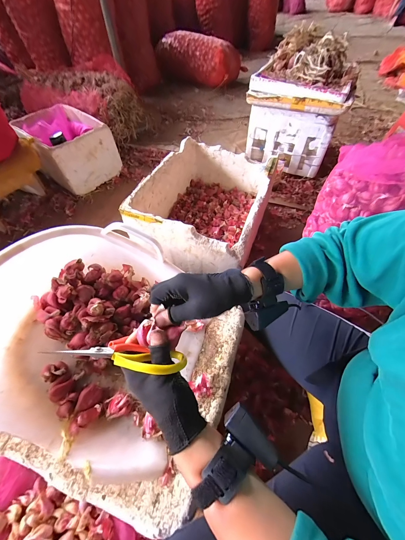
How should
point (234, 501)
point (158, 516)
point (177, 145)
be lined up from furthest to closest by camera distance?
point (177, 145)
point (158, 516)
point (234, 501)

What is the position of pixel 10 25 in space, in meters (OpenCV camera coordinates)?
(-1.308, -1.669, 1.561)

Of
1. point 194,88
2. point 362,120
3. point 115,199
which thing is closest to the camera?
point 115,199

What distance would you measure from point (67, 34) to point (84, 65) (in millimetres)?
236

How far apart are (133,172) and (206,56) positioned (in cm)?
140.0

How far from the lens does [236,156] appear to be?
41.20 inches

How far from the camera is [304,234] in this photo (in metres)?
0.719

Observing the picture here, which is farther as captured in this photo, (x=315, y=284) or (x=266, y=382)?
(x=266, y=382)

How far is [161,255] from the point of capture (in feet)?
1.670

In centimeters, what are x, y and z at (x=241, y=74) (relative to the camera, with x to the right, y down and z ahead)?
(37.3, -186.6, 218.3)

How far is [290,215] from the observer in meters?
1.140

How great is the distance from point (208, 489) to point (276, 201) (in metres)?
1.197

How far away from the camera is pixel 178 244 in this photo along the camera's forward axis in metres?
0.766

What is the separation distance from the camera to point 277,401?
65.8 cm

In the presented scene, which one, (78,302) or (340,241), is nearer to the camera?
(340,241)

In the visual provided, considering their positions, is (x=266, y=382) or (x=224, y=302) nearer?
(x=224, y=302)

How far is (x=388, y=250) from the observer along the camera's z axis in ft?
0.944

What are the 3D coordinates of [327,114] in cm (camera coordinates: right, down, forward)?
(55.2, -68.5, 100.8)

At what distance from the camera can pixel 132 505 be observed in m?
0.347

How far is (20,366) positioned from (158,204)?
2.281ft

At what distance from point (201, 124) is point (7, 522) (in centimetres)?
196.9

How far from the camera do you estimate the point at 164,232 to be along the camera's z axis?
74.9cm

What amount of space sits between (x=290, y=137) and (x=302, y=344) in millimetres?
1058
